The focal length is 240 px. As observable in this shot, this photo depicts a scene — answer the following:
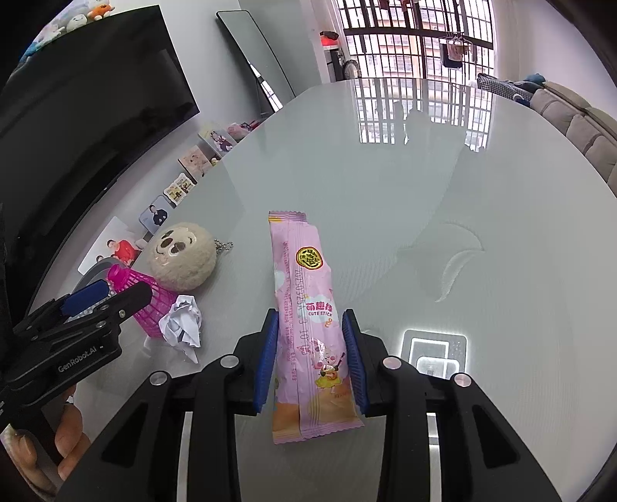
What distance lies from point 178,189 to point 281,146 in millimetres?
935

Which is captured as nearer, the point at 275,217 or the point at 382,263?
the point at 275,217

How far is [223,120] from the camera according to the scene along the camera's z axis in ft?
4.39

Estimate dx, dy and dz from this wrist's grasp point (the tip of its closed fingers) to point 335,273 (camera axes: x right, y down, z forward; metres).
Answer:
(0.018, -0.028, 0.047)

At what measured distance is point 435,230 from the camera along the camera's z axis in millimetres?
182

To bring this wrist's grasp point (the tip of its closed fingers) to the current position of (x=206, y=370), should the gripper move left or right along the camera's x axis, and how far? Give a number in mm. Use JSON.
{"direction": "left", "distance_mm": 37}

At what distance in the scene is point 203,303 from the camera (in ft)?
0.61

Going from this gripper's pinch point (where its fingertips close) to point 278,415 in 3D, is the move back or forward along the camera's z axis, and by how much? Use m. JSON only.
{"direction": "back", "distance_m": 0.041}

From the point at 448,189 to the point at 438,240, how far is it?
79 millimetres

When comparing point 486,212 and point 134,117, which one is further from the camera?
point 134,117

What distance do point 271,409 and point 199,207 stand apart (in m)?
0.26

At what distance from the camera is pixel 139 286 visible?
0.13 m

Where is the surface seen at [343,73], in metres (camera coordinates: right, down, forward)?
(0.415, -2.365, 2.232)

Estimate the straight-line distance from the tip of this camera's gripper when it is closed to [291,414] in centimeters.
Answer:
5.2

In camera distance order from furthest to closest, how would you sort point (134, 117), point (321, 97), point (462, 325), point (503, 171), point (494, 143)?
point (134, 117) > point (321, 97) > point (494, 143) > point (503, 171) > point (462, 325)

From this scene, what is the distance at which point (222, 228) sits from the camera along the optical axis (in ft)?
0.79

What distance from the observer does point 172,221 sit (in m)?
0.28

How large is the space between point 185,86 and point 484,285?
4.811ft

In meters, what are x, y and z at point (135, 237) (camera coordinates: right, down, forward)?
(-0.758, -0.112, 0.821)

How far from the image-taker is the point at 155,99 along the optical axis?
0.75 m

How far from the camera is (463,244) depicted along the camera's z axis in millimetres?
166

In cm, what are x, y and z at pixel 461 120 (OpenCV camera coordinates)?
(29.6, -27.8, 32.8)

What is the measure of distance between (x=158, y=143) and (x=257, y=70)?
1.00m

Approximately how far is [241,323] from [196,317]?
0.112 ft

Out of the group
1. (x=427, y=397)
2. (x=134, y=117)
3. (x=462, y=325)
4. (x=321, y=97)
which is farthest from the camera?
(x=134, y=117)

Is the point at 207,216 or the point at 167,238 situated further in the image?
the point at 207,216

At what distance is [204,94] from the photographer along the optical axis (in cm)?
111.7
